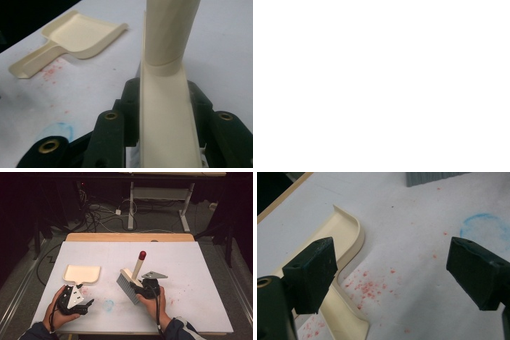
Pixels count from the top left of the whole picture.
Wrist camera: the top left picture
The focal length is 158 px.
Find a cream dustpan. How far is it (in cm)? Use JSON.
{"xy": [80, 34], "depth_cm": 31.0}
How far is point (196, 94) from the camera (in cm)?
8.8
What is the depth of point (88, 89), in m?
0.21
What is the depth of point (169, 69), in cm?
9.7
